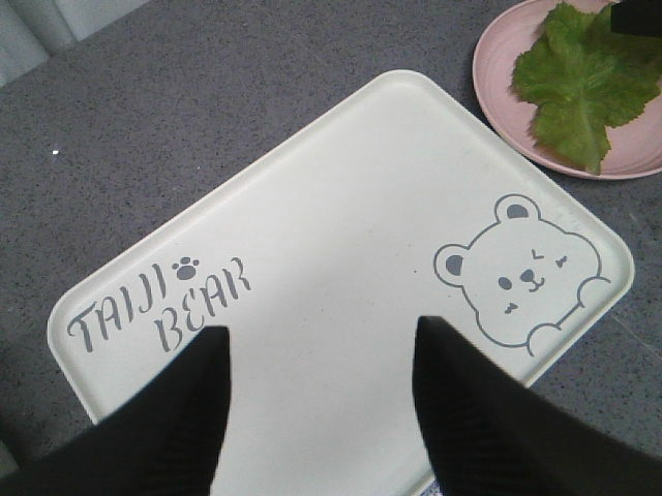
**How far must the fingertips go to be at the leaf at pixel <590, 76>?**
around 43.6 cm

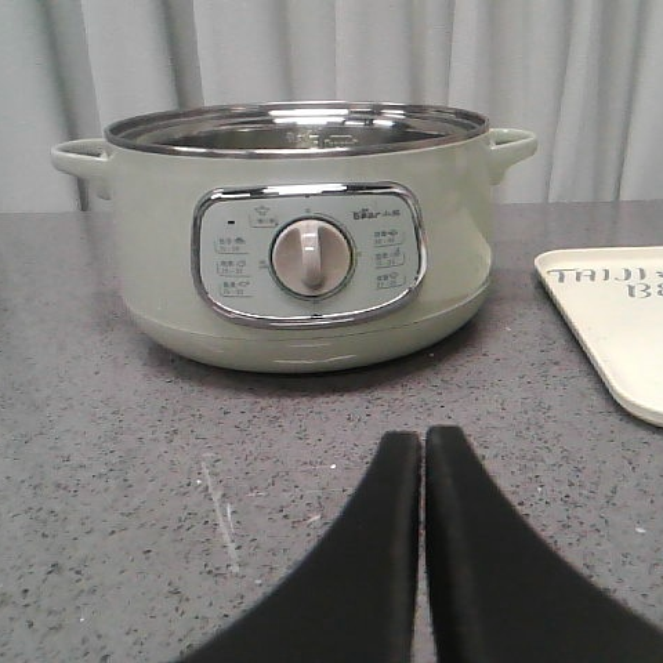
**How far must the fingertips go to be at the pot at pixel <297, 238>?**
around 23.5 cm

